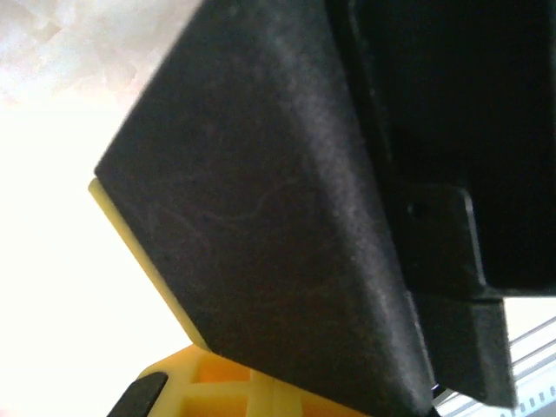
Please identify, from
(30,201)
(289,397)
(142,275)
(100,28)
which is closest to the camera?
(289,397)

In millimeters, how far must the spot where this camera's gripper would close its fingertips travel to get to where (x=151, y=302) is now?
140

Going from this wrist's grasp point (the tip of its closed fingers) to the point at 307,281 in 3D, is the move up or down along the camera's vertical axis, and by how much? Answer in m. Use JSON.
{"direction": "up", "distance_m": 0.027}

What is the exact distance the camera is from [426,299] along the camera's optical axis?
0.041 metres

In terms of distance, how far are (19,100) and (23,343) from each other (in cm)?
14.3

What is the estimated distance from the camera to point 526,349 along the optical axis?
30.0 cm

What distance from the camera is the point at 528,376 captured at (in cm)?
32.2

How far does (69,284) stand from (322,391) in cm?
18.8

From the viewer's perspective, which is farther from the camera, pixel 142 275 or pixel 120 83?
pixel 142 275

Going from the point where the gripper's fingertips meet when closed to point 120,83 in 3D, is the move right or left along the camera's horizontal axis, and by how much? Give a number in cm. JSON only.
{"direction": "left", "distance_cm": 7.3}

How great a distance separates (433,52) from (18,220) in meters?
0.206

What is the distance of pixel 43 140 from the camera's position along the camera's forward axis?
0.163 m

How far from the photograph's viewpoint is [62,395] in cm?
22.4

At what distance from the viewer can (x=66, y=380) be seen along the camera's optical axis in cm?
22.0

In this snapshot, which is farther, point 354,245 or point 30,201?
point 30,201

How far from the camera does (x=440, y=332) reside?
0.042m

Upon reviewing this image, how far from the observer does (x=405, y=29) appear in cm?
3.3

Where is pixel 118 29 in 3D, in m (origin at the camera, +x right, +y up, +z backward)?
(-0.069, 0.082, -0.152)

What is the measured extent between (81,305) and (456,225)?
0.721ft

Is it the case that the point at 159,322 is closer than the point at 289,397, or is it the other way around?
the point at 289,397

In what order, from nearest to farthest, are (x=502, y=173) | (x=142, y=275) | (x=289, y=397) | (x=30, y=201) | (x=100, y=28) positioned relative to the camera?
(x=502, y=173), (x=289, y=397), (x=100, y=28), (x=30, y=201), (x=142, y=275)

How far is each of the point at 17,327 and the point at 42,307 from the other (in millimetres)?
20

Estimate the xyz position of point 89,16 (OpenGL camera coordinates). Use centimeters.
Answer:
(-8.0, 8.6, -14.8)

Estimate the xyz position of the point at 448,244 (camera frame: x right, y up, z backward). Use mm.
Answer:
(19, -3, -36)

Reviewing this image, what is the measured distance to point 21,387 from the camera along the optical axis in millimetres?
215

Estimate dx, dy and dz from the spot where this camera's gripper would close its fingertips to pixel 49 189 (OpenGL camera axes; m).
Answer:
(-0.114, 0.045, -0.079)

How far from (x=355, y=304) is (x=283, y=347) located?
0.72 inches
